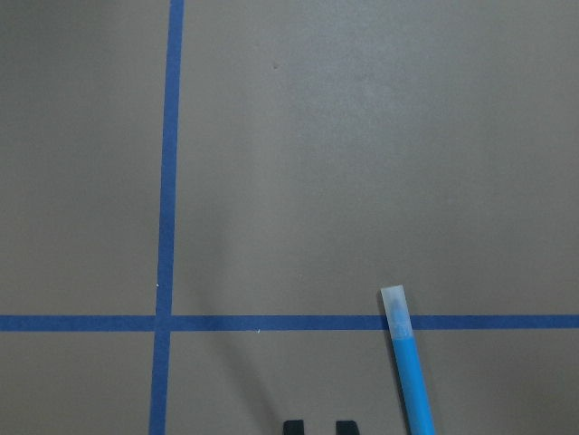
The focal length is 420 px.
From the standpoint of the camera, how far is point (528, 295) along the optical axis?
0.314m

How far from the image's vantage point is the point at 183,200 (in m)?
0.290

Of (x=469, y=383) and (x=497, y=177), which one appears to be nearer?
(x=469, y=383)

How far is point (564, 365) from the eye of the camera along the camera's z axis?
30.9 cm

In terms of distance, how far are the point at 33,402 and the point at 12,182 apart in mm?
141

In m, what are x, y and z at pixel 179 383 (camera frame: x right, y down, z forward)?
(-0.071, 0.106, 0.272)

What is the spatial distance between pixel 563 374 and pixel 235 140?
295mm

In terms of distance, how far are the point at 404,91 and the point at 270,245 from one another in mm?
160

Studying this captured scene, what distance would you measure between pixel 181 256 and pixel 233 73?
13.9 cm

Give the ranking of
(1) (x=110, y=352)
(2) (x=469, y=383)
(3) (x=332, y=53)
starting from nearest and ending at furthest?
(1) (x=110, y=352)
(2) (x=469, y=383)
(3) (x=332, y=53)

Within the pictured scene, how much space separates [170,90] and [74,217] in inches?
4.35

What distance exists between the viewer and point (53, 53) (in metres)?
0.294

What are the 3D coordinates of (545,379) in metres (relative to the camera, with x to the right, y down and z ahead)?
(0.188, 0.117, 0.306)

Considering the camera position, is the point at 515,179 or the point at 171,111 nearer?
the point at 171,111

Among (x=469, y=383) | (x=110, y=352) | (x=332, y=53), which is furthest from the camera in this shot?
(x=332, y=53)

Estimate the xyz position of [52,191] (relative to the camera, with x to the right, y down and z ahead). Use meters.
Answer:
(-0.158, -0.018, 0.280)

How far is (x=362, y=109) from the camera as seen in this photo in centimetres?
31.9

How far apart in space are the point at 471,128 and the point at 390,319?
6.44 inches

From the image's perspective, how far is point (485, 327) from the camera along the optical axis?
0.306 m

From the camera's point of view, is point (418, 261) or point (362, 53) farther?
point (362, 53)

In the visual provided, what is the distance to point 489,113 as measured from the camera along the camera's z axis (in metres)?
0.333

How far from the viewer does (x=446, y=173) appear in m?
0.320

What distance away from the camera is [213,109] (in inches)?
11.95
